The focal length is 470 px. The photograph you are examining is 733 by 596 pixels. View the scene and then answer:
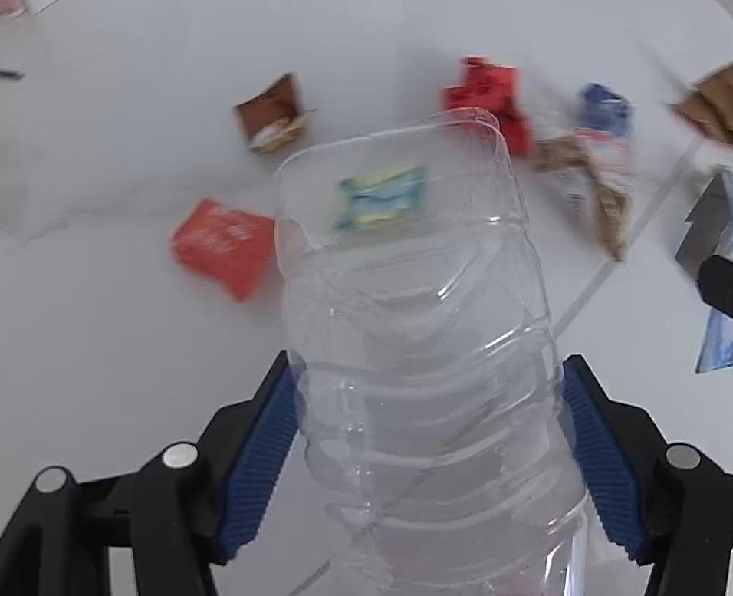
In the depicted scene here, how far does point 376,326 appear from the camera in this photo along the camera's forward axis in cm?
13.7

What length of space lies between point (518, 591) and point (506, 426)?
55 millimetres

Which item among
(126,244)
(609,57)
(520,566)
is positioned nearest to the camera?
(520,566)

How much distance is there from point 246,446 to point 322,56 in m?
0.35

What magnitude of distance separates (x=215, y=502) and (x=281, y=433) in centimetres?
3.1

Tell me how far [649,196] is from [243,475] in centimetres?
32.6

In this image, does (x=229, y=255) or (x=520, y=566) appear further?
(x=229, y=255)

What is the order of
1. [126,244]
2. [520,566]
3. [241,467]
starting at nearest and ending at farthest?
1. [241,467]
2. [520,566]
3. [126,244]

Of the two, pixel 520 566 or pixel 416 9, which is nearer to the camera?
pixel 520 566

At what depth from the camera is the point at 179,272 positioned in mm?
281

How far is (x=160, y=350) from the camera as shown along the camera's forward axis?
0.859 ft

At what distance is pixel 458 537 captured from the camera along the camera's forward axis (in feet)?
0.39

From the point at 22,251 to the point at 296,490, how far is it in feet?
0.87

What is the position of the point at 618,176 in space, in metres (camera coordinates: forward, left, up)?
(0.256, -0.155, 0.074)

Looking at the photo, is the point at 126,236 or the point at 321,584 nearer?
the point at 321,584

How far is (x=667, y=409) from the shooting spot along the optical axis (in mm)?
236

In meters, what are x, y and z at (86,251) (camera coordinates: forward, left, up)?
(0.288, 0.197, 0.027)

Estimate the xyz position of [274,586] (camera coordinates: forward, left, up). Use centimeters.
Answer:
(21.2, 5.2, -15.2)

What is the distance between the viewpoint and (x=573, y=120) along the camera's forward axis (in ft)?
1.05

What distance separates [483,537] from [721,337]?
14.3cm

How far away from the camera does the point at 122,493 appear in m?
0.08

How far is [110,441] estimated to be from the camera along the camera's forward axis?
0.24 metres

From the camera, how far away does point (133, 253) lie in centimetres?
28.6
